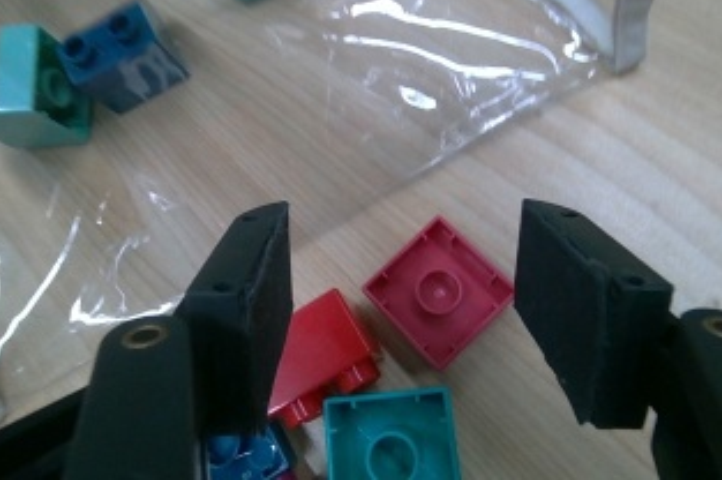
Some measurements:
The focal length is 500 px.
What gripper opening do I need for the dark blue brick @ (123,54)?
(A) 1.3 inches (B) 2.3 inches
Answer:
A
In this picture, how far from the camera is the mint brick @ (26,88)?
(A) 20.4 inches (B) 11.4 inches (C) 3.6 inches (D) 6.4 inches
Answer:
D
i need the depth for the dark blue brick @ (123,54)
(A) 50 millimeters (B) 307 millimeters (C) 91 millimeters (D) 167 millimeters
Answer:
D
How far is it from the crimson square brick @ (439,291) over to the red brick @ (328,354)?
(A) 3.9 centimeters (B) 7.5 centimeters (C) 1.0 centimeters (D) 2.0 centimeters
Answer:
A
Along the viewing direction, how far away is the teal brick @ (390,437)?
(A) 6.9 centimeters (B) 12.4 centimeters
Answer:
B
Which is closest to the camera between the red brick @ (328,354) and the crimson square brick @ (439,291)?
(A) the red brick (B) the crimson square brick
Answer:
A
